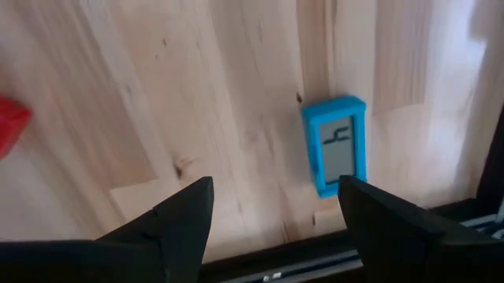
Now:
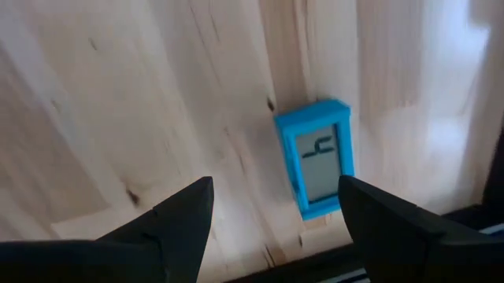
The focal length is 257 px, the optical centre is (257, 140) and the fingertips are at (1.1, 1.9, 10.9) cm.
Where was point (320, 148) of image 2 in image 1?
[338, 136]
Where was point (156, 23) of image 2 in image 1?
[214, 25]
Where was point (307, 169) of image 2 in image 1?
[326, 154]
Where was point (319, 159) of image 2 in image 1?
[336, 146]
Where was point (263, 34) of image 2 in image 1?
[298, 38]
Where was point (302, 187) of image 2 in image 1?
[320, 169]
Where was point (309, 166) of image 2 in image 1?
[328, 151]
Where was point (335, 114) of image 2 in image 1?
[353, 108]
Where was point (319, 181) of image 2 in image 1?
[335, 166]
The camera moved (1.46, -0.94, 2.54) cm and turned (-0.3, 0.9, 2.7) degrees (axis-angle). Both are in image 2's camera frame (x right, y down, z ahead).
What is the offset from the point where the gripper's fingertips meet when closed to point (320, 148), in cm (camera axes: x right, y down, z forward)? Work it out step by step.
In image 1: (338, 136)
Lens distortion: small
With the camera's turn undone = (338, 136) rotated by (0.3, -0.9, -2.7) degrees = (333, 131)
Disparity in y = 131 - 148 = -17 px
Pixels from centre = 131 - 140 = -9 px
Depth = (focal length * move down - pixels from centre * move ahead) / disparity = (257 * (-0.94) - (-9) * 2.54) / (-17) = (-241.58 - (-22.86)) / (-17) = -218.72 / (-17) = 12.9 cm
Right of the camera = (x - centre x) * depth / focal length = (320 - 257) * 12.9 / 257 = 3.2 cm
Down from the camera = (y - centre y) * depth / focal length = (148 - 140) * 12.9 / 257 = 0.4 cm
From the fingertips = (right, down, depth) - fingertips = (3.2, 0.4, 12.9) - (1.1, 1.9, 10.9) = (2.1, -1.5, 2.0) cm
Between the fingers? no
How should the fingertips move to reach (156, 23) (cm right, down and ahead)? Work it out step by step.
In image 1: (214, 25)
Lens distortion: small
With the camera's turn undone = (214, 25) rotated by (0.3, -0.9, -2.7) degrees = (204, 25)
Disparity in x = 204 - 156 = 48 px
Pixels from centre = 204 - 257 = -53 px
Depth = (focal length * move right - pixels from centre * move ahead) / disparity = (257 * 1.46 - (-53) * 2.54) / 48 = (375.22 - (-134.62)) / 48 = 509.84 / 48 = 10.6 cm
Right of the camera = (x - centre x) * depth / focal length = (156 - 257) * 10.6 / 257 = -4.2 cm
Down from the camera = (y - centre y) * depth / focal length = (23 - 140) * 10.6 / 257 = -4.8 cm
From the fingertips = (right, down, depth) - fingertips = (-4.2, -4.8, 10.6) - (1.1, 1.9, 10.9) = (-5.3, -6.7, -0.3) cm
Between the fingers? no
